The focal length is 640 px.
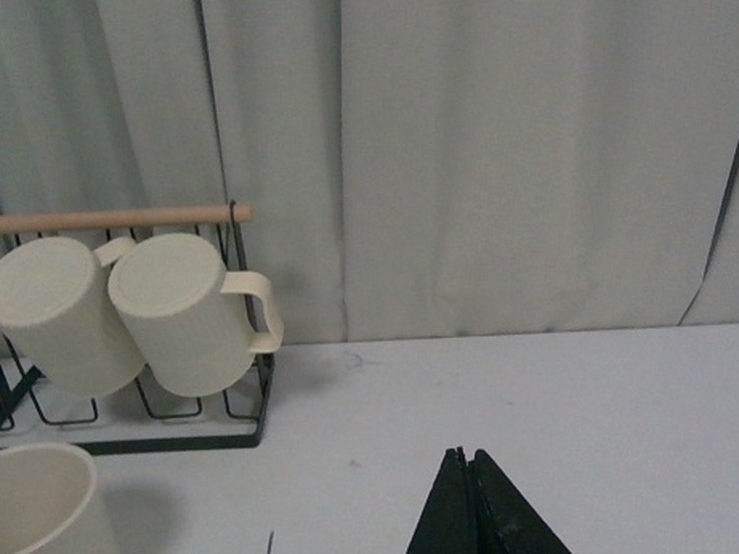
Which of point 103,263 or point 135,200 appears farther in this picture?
point 135,200

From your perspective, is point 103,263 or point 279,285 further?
point 279,285

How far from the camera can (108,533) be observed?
0.363 m

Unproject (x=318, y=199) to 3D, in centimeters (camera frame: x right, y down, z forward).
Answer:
(-4.4, -6.6, 55.4)

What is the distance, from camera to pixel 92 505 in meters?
0.340

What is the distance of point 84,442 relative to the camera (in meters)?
0.501

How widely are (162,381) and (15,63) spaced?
0.254 m

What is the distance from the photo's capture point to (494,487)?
85 millimetres

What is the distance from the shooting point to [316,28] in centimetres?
48.7

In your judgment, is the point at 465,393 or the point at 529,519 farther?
the point at 465,393

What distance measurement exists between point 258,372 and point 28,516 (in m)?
0.228

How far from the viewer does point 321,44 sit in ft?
1.620

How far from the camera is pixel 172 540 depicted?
0.422 metres

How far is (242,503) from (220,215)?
0.211 m

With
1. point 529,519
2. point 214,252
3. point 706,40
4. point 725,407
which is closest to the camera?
point 529,519

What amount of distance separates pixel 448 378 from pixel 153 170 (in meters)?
0.309

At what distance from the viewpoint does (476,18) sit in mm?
481

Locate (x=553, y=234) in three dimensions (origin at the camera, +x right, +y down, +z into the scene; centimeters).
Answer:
(16.6, -3.8, 57.4)

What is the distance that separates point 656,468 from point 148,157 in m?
0.463

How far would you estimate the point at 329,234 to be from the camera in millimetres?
572

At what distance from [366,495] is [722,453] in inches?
10.94

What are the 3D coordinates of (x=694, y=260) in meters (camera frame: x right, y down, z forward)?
(0.303, -0.016, 0.586)

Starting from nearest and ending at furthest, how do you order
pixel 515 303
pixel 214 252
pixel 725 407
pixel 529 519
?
pixel 529 519
pixel 214 252
pixel 725 407
pixel 515 303
